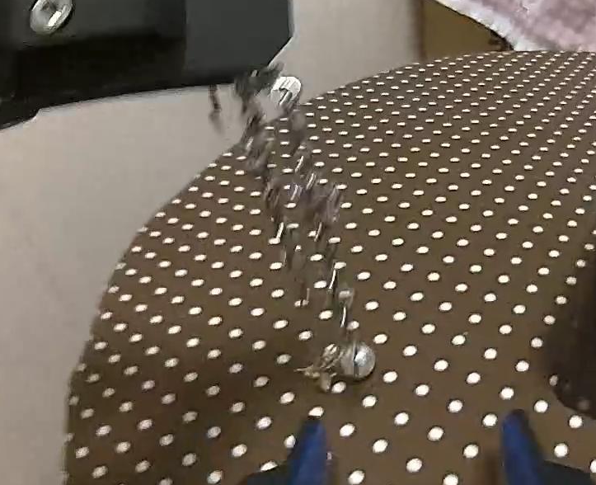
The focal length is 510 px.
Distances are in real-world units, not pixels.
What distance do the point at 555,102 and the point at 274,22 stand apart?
280mm

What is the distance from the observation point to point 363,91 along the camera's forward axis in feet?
1.132

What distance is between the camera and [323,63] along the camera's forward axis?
36.20 inches

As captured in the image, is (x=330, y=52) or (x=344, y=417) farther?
(x=330, y=52)

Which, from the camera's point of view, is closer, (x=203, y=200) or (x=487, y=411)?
(x=487, y=411)

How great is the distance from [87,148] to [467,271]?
2.080 ft

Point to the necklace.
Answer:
[299,206]

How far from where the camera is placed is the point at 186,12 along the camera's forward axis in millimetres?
72

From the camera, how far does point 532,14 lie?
0.752m

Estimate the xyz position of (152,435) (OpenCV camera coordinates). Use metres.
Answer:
(-0.052, 0.063, 0.160)

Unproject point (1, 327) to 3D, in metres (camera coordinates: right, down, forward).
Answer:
(-0.453, 0.107, 0.665)

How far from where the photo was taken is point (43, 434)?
0.774 metres

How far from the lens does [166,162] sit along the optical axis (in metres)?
0.779

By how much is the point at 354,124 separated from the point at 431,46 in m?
0.862

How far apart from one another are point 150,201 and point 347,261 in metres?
0.636

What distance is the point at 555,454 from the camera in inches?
4.90

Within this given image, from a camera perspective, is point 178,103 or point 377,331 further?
point 178,103

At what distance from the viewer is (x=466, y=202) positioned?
22.5 cm
